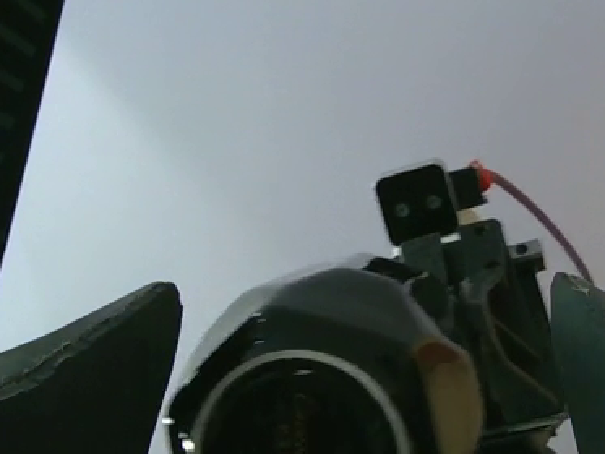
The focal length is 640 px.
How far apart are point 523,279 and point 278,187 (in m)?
0.527

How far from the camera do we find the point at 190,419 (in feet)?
0.455

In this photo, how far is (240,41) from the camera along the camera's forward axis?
2.664 ft

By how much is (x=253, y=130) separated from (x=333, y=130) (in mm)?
98

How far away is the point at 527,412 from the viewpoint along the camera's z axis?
0.248 m

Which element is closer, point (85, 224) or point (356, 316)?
point (356, 316)

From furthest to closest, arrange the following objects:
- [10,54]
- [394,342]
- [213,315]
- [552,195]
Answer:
[10,54], [213,315], [552,195], [394,342]

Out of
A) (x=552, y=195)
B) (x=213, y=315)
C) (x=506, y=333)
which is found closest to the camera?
(x=506, y=333)

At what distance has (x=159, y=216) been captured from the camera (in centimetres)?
81.3

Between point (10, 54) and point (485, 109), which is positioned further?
point (10, 54)

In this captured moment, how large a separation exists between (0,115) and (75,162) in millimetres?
2047

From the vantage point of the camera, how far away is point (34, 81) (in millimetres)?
2742

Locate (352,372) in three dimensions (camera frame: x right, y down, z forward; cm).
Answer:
(1.1, 3.1, 13.6)

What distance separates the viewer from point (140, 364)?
134mm

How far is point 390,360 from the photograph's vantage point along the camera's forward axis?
0.453 ft

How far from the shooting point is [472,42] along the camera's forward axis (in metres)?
0.758

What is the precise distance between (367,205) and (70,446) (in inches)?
26.47

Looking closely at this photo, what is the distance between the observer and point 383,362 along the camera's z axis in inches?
5.41

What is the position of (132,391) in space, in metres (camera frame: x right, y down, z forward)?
(-0.033, 0.032, 0.130)

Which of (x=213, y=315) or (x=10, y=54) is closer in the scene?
(x=213, y=315)

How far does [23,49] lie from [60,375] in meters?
2.865

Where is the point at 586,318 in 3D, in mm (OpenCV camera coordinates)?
(53, 17, 115)

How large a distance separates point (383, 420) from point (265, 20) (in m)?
0.738
